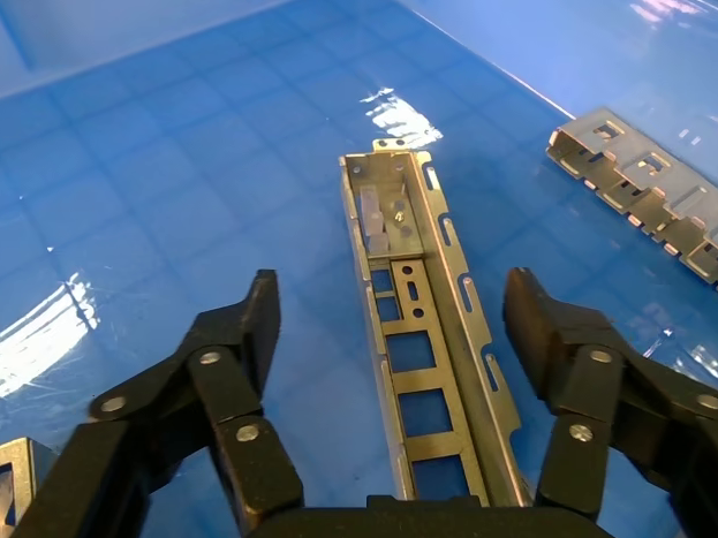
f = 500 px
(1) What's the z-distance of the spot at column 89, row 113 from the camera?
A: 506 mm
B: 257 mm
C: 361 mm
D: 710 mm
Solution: B: 257 mm
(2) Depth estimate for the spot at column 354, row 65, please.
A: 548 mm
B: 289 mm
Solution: B: 289 mm
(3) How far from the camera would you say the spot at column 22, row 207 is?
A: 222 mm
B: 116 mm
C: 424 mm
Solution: A: 222 mm
